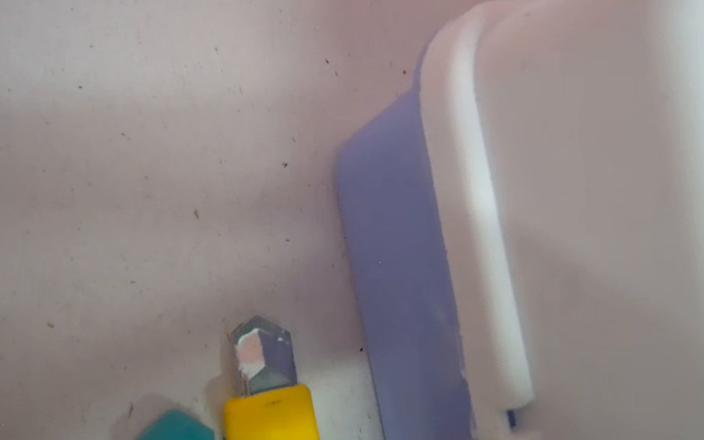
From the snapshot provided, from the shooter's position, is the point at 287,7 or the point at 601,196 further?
the point at 287,7

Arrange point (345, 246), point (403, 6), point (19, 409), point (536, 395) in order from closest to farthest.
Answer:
1. point (536, 395)
2. point (19, 409)
3. point (345, 246)
4. point (403, 6)

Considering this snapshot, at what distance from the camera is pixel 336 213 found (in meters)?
0.181

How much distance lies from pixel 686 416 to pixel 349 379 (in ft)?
0.373

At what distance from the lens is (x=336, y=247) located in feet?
0.589

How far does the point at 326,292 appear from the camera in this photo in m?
0.175

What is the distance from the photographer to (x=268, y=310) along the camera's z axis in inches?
6.45

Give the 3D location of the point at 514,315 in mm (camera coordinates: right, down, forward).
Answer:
(38, 21, 109)

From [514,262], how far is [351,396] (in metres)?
0.092

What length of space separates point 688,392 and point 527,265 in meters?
0.037

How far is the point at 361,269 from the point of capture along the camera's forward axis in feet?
0.568

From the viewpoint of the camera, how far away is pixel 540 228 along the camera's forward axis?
0.335 ft

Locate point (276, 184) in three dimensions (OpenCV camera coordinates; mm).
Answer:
(-27, -11, 172)

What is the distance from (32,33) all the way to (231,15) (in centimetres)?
6.1

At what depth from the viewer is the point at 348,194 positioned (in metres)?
0.173

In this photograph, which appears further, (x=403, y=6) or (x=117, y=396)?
(x=403, y=6)

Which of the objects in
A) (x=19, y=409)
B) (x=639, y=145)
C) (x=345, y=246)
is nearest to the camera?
(x=639, y=145)

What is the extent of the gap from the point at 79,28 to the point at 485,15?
0.119 m

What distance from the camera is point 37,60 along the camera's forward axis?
142 mm

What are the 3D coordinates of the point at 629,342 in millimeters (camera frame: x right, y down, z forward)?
(53, 22, 88)

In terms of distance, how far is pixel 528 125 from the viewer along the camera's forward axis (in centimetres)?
10.1

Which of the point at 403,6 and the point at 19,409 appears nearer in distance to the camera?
the point at 19,409

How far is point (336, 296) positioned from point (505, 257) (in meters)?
0.081
